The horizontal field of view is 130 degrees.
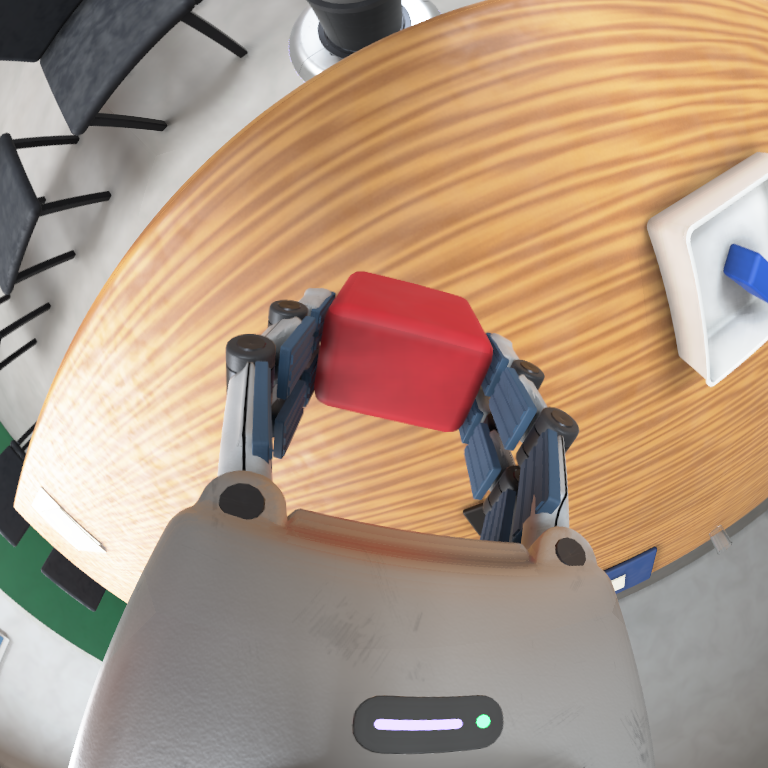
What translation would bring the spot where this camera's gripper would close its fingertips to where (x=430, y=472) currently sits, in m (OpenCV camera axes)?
(0.064, 0.139, 0.348)

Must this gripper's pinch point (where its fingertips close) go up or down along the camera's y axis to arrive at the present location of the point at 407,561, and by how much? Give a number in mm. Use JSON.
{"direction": "down", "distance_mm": 32}

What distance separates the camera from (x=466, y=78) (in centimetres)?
22.8

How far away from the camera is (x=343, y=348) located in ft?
0.433

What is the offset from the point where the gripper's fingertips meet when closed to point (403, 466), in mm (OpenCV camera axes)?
(22, 128, 344)

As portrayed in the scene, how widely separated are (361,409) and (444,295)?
0.252 feet

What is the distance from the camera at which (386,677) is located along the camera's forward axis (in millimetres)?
30

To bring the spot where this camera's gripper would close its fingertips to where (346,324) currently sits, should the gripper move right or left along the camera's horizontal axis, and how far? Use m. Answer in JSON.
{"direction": "left", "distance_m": 0.021}

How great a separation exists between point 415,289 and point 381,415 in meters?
0.068

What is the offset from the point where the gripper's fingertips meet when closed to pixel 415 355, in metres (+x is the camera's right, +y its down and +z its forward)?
(0.006, -0.006, -0.017)

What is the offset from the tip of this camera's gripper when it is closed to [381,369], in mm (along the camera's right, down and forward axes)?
(-8, -1, -13)

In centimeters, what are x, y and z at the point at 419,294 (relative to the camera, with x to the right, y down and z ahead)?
(1.8, -4.4, 16.3)

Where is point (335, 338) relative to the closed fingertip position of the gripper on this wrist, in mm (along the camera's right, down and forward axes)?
(-26, -13, -18)

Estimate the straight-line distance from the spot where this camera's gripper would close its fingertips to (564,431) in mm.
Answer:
77

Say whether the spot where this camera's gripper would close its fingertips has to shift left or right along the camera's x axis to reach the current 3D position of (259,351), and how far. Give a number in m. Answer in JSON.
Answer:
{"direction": "left", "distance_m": 0.041}

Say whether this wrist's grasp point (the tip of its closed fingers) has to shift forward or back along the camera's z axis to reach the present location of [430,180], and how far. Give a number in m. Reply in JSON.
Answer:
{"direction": "forward", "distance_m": 0.142}

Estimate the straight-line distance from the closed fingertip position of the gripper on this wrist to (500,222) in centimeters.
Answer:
25.3

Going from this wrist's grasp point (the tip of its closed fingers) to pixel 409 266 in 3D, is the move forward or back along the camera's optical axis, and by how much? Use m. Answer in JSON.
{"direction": "forward", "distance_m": 0.191}

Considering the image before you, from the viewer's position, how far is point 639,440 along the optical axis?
0.449m

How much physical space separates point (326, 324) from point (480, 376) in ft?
0.217
